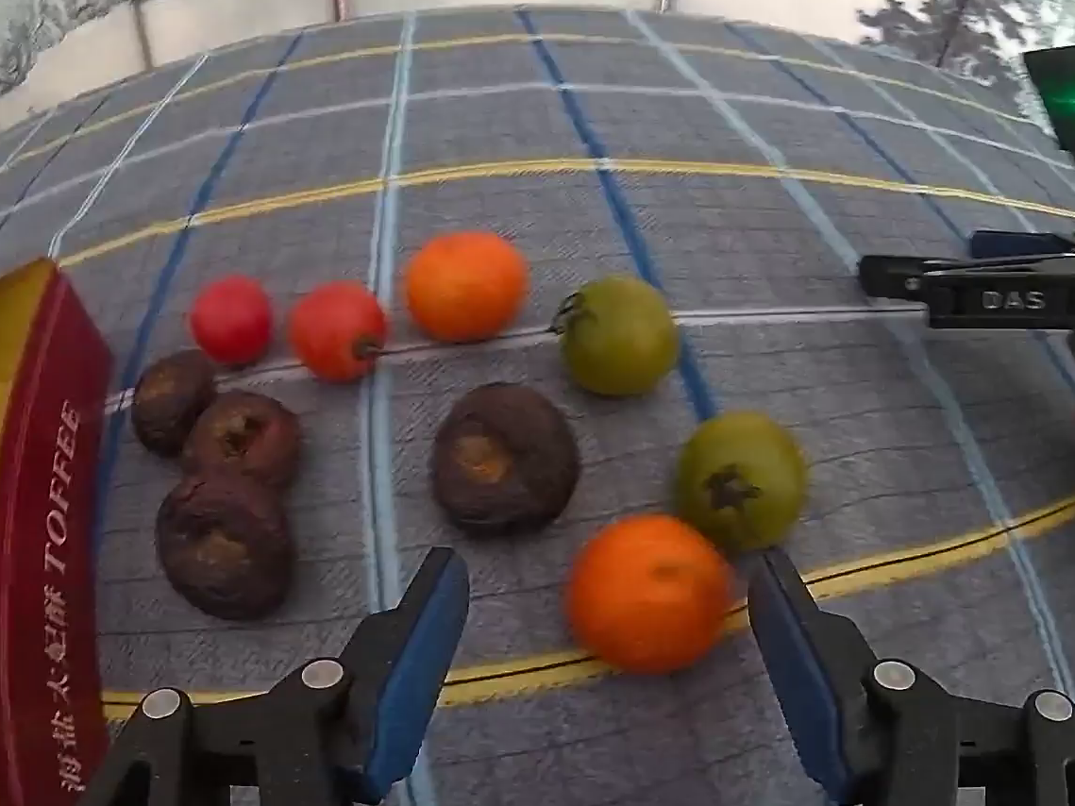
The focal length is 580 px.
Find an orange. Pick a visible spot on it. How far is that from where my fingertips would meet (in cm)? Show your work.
Where the fingertips would meet: pixel (604, 558), depth ≈ 13.1 cm
Orange: pixel (647, 593), depth ≈ 11.9 cm
Ahead = object depth − fingertip depth = 11.9 − 13.1 = -1.2 cm
Right of the fingertips ≈ 0.9 cm
Down from the fingertips ≈ 0.5 cm
Straight-line distance = √(ahead² + right² + down²) = √((-1.2)² + 0.9² + 0.5²) = 1.6 cm
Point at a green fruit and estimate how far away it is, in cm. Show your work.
Pixel: (742, 474)
Opposite edges: (688, 441), (796, 518)
Size in the image = √((796 − 688)² + (518 − 441)²) = 133 px
Physical size ≈ 3.4 cm
Distance from the camera = focal length × physical size / size in the image = 580 × 3.4 / 133 = 14.8 cm
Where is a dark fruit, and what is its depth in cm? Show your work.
Pixel: (506, 465)
Opposite edges: (504, 383), (504, 532)
Size in the image = 532 − 383 = 149 px
Physical size ≈ 3.8 cm
Distance from the camera = focal length × physical size / size in the image = 580 × 3.8 / 149 = 14.8 cm
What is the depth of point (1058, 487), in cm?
18.3
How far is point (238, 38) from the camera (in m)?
0.67
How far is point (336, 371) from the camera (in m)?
0.16
